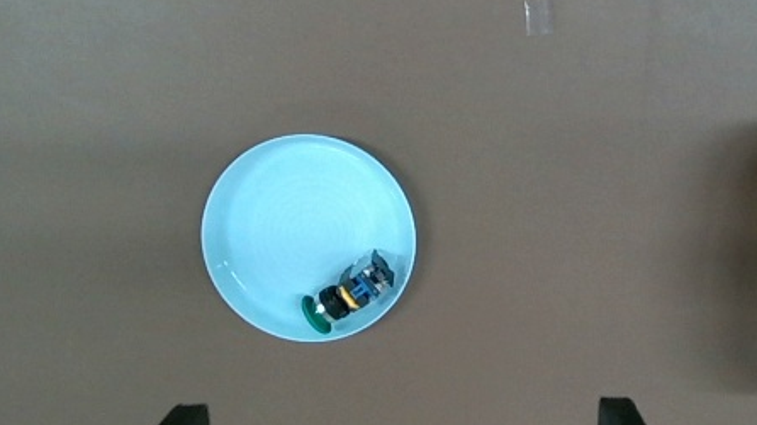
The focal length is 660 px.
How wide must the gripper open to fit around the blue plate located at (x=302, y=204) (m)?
0.184

